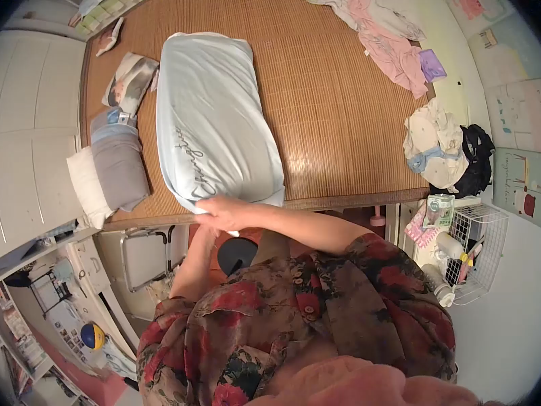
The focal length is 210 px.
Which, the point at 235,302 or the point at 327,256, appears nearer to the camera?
the point at 235,302

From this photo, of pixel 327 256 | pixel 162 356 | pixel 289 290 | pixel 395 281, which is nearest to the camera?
pixel 162 356

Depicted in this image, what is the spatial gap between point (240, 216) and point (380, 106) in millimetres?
696

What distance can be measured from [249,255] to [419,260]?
1.012 metres

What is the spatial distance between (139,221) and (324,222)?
3.228 ft

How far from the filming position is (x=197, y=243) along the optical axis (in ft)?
1.536

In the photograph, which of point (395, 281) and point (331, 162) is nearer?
point (395, 281)

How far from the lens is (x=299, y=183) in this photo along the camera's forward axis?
2.563ft

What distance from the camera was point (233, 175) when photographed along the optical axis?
1.667 ft

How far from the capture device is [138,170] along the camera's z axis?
2.571 feet

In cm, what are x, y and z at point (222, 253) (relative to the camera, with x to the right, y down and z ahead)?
(-32.1, 33.8, 133.4)

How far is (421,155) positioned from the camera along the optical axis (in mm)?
625

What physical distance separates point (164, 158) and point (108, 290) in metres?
1.144

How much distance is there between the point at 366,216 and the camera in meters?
1.164

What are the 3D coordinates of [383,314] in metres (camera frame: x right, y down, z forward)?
(0.124, 0.119, 0.178)

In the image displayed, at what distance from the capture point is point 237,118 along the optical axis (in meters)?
0.578

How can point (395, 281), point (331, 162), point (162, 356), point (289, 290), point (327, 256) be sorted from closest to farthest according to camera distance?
point (162, 356), point (395, 281), point (289, 290), point (327, 256), point (331, 162)

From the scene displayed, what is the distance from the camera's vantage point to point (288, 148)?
769 millimetres

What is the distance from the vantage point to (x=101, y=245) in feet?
3.490

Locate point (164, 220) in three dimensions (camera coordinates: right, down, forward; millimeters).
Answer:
(-520, 84, 923)

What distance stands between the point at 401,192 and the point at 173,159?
2.593ft

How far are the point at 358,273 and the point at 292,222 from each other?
0.145 meters

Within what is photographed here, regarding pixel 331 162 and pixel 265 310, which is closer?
pixel 265 310
